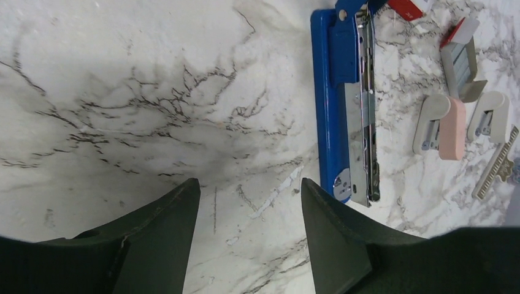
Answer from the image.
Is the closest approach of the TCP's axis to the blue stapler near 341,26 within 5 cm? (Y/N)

N

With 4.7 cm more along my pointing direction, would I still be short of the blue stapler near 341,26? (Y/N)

Y

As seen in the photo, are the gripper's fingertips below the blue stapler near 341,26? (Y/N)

Y

